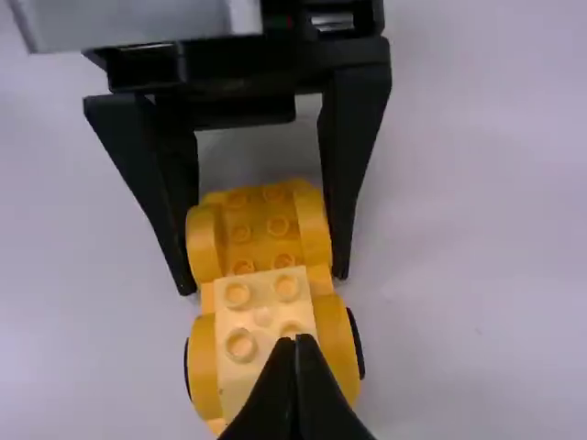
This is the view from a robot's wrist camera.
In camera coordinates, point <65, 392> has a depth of 14.6 cm.
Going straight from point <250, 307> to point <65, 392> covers 9.5 cm.
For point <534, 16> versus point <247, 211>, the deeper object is point <534, 16>.
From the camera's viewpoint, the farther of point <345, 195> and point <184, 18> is point <345, 195>.
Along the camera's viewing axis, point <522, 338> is 14.4 cm out.
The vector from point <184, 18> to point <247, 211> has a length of 9.1 cm.
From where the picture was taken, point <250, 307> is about 11.6 cm away.
